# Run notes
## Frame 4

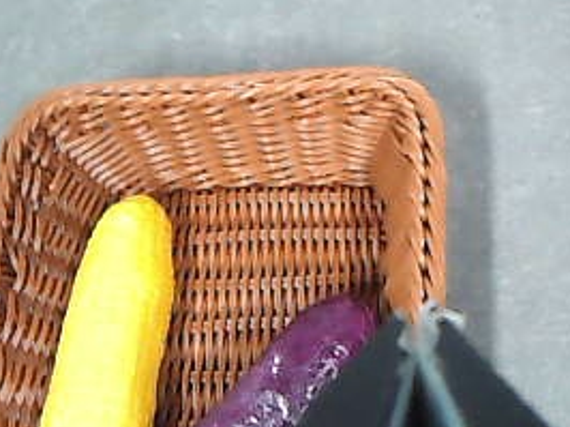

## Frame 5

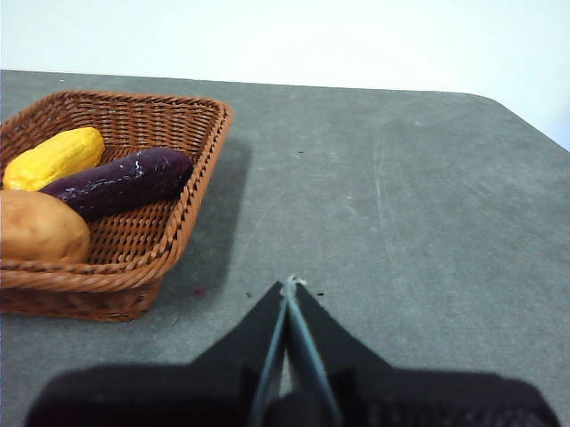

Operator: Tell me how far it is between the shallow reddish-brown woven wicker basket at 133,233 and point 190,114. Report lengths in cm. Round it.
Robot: ~17 centimetres.
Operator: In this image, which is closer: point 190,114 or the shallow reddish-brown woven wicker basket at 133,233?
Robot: The shallow reddish-brown woven wicker basket at 133,233.
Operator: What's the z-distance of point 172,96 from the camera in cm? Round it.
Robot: ~43 centimetres.
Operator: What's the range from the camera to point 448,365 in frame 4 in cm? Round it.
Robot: ~11 centimetres.
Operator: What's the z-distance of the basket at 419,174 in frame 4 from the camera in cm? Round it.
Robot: ~39 centimetres.
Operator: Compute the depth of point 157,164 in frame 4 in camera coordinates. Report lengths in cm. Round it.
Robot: ~46 centimetres.
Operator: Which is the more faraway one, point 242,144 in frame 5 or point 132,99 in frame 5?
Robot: Point 242,144 in frame 5.
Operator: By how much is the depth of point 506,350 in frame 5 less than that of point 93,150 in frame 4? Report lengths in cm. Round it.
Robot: 19 centimetres.
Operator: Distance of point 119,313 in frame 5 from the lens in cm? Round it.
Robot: ~25 centimetres.
